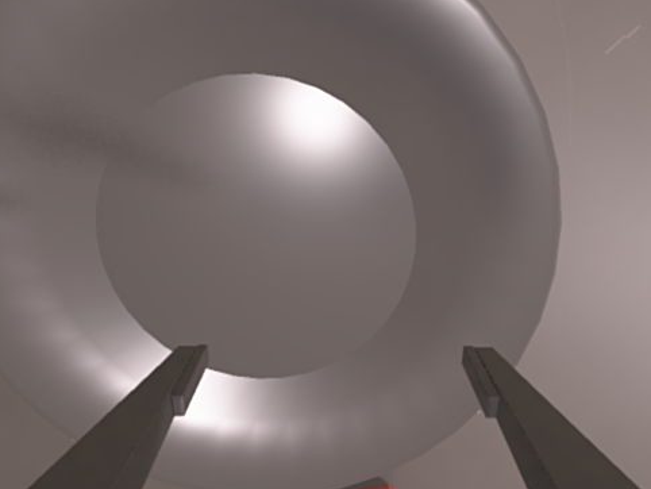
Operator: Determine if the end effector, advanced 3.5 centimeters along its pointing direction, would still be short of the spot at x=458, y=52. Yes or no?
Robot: yes
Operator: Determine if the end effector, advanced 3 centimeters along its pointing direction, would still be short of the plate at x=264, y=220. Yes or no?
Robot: yes
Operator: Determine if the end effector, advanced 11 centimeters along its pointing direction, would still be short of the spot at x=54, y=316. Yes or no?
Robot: no
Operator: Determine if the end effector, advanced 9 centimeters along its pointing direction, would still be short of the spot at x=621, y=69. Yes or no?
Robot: no
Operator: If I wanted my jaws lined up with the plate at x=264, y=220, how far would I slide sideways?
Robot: left: 2.5 centimeters
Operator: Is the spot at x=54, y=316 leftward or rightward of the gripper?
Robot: left
